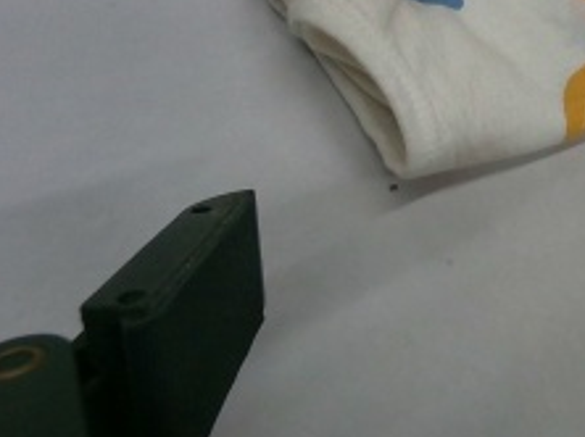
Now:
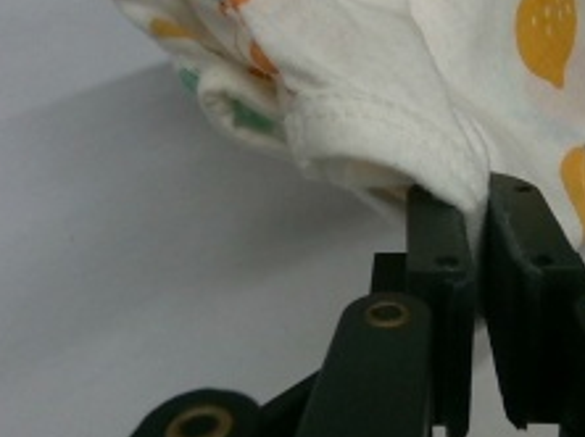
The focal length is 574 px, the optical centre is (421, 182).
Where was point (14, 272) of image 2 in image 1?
[49, 28]
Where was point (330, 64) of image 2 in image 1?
moved
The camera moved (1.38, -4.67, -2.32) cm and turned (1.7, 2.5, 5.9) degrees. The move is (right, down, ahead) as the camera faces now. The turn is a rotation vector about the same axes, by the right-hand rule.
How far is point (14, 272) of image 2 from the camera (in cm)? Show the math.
In image 1: (49, 28)
Lens distortion: small
With the camera's turn undone = (49, 28) rotated by (-1.7, -2.5, -5.9) degrees = (2, 83)
Disparity in y = 83 - 272 = -189 px
Pixels from centre = 83 - 182 = -99 px
Depth = (focal length · move down - pixels from centre · move ahead) / disparity = (574 · (-4.67) - (-99) · (-2.32)) / (-189) = (-2680.58 - 229.68) / (-189) = -2910.26 / (-189) = 15.4 cm
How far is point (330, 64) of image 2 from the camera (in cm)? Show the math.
In image 1: it moved, so can't triangulate
Estimated depth ≈ 9.6 cm
